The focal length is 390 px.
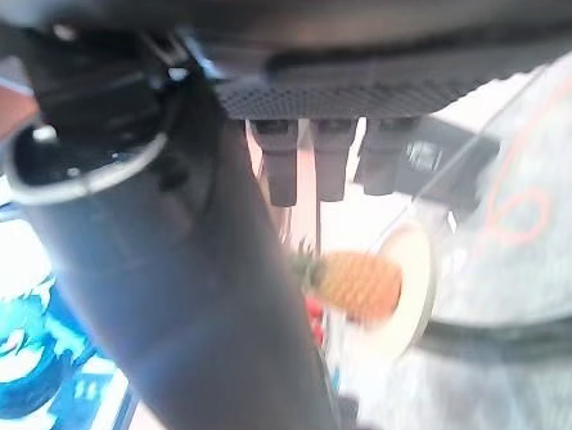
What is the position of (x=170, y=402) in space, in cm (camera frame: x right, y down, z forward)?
(-2.4, 3.9, 8.0)

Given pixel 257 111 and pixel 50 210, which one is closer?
pixel 50 210

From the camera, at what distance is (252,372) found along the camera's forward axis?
3.24 inches

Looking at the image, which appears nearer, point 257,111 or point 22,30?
point 22,30

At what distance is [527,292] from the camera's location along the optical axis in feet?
1.08

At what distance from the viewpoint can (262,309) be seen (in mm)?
75

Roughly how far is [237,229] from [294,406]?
0.06 m

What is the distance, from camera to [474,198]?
43.5 cm

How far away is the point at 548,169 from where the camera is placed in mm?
344

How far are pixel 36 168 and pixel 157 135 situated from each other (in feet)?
0.06

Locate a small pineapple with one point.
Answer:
[356, 280]

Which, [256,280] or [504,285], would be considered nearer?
[256,280]

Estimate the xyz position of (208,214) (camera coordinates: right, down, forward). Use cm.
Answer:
(-1.2, 0.0, 6.1)

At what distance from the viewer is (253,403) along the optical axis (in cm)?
8.8

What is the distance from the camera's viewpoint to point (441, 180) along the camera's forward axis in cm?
48.8

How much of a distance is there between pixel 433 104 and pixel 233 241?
0.05 m

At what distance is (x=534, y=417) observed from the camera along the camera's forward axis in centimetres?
28.9

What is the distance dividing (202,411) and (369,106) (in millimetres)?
73
